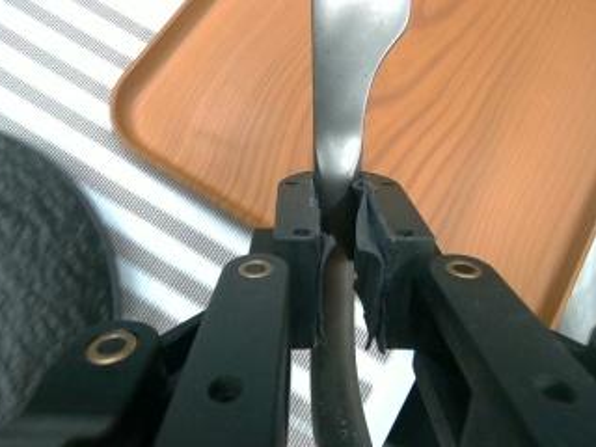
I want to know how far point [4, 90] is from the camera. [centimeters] Estimated at 23.6cm.
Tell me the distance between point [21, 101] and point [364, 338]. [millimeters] Approximately 234mm.
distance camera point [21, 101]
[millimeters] About 234mm.
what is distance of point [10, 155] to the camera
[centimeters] Estimated at 20.7cm.
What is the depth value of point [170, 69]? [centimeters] Around 23.9cm.
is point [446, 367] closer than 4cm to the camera no
